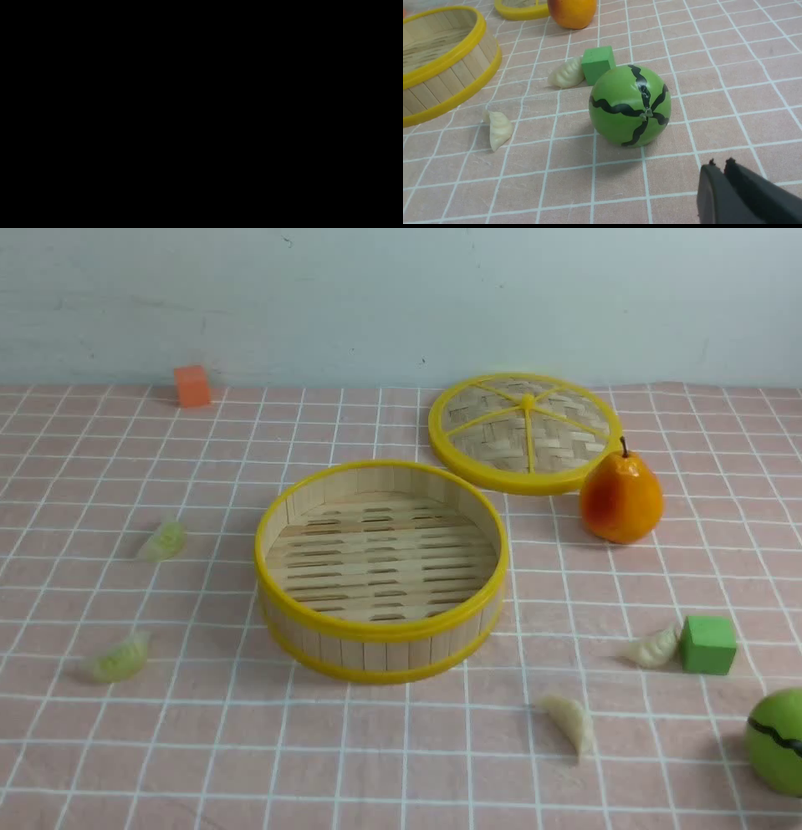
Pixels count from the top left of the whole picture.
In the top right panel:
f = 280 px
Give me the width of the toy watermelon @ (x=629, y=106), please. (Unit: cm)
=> Around 7.4 cm across.
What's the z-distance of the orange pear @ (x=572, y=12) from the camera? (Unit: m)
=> 0.456 m or so.
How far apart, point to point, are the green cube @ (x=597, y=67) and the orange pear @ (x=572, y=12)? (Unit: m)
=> Straight line: 0.152 m.
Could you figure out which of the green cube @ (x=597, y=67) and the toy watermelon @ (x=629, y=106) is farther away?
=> It's the green cube.
